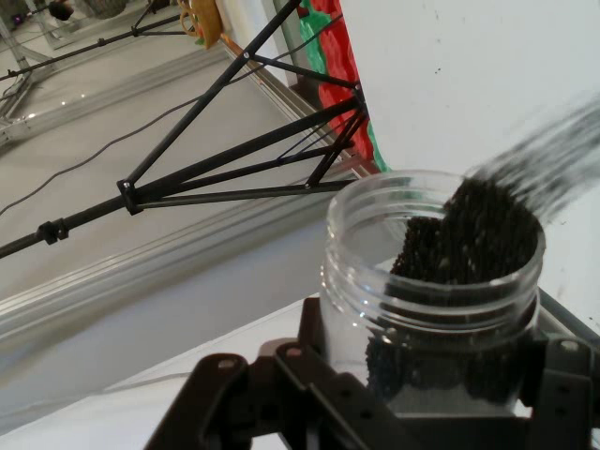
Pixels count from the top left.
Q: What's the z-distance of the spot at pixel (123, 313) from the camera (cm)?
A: 115.3
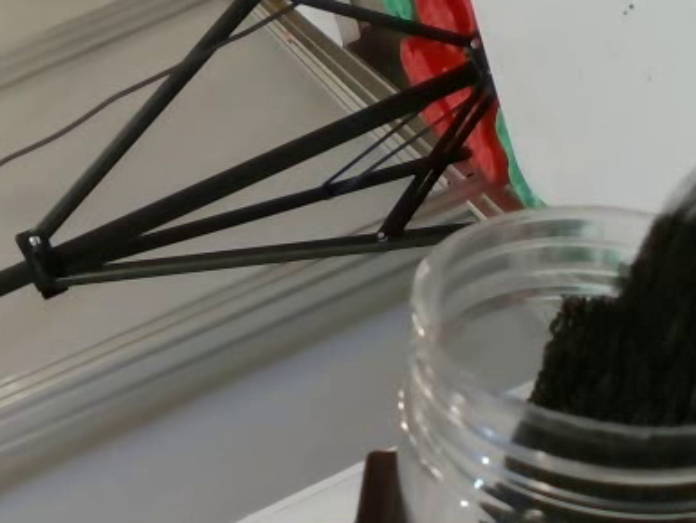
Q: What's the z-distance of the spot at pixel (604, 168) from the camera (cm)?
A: 70.6
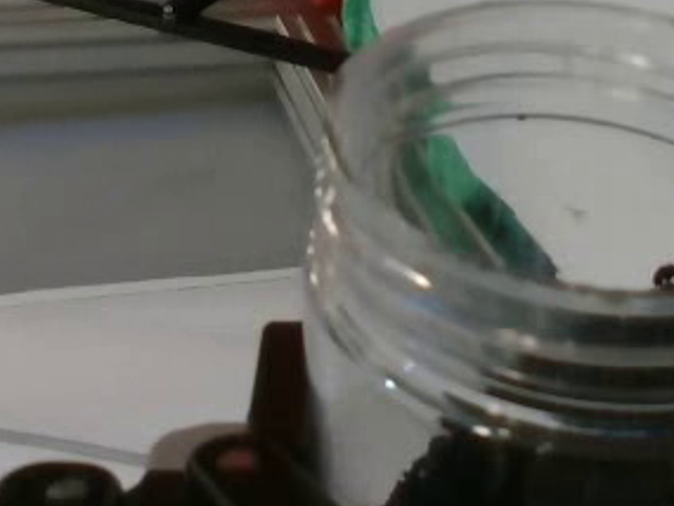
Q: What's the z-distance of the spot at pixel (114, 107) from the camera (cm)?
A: 117.4
